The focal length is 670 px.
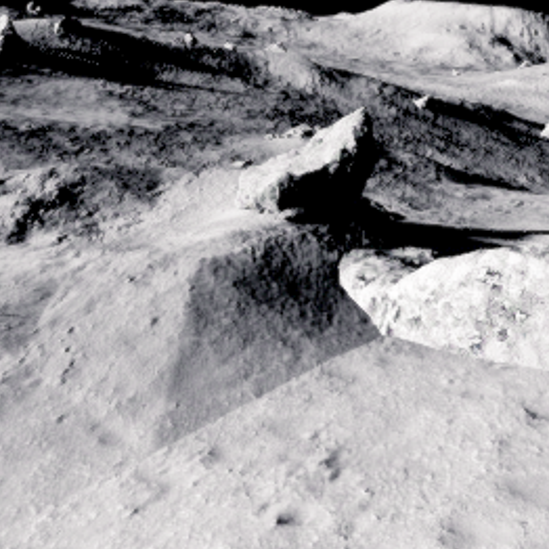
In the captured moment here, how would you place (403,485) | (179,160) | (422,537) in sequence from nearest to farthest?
(422,537) → (403,485) → (179,160)

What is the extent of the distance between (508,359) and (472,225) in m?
21.1

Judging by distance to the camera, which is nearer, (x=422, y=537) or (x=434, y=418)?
(x=422, y=537)

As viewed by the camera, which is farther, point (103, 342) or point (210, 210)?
point (210, 210)

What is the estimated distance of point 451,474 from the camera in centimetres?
817

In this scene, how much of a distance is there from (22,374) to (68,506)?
4.25 metres

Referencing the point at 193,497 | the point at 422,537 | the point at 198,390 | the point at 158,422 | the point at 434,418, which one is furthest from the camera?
the point at 198,390

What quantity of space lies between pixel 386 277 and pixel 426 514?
858cm

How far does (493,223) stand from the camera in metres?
32.3

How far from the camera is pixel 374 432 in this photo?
9.72 metres

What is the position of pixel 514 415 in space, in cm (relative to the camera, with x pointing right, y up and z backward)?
(360, -212, -953)

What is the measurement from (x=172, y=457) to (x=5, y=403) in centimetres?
362

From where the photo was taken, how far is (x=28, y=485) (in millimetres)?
9940

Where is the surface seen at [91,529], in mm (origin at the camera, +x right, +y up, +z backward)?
(-2375, -3344, -8575)

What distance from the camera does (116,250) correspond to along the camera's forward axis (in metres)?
20.8

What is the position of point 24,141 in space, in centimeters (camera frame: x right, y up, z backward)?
(-1570, 798, -4655)

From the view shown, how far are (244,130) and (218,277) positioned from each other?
182 ft

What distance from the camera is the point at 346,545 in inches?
279

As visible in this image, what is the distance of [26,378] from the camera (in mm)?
12824

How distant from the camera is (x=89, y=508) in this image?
30.1 feet

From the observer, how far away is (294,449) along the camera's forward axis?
9678 mm

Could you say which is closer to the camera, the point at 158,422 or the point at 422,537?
the point at 422,537

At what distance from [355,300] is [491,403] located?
5.77 m
